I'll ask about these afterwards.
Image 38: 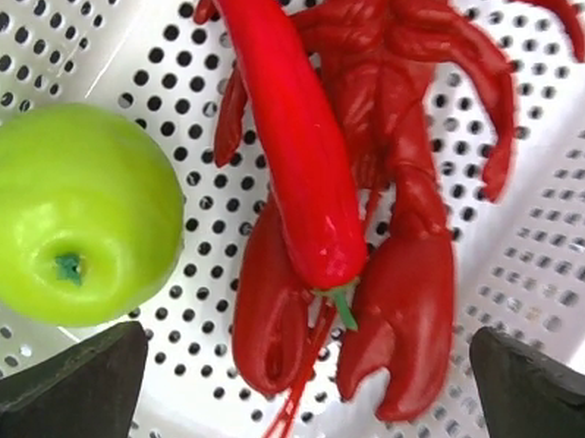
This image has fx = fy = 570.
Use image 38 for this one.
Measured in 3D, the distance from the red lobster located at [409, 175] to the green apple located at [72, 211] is 12.6 cm.
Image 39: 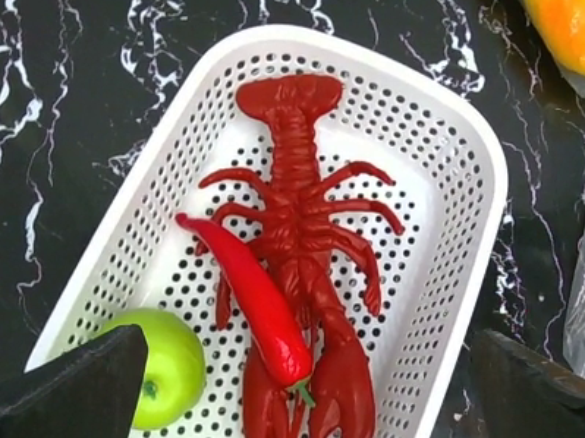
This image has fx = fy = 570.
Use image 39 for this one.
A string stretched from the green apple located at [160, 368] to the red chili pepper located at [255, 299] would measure 7.7 cm.
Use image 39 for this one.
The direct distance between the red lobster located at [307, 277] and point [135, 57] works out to 25.7 cm.
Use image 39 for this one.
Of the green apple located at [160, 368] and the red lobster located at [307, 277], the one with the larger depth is the red lobster.
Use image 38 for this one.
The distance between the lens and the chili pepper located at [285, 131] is 20.9 cm.
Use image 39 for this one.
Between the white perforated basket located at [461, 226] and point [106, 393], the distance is 35.4 cm.
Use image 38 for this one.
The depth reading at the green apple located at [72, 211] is 18.4 cm.
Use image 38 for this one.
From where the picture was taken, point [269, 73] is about 21.1 cm away.
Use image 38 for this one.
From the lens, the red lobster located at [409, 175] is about 22.9 cm away.
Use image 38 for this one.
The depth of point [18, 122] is 19.2 cm.
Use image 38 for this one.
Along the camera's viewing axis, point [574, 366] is 19.8 cm out.
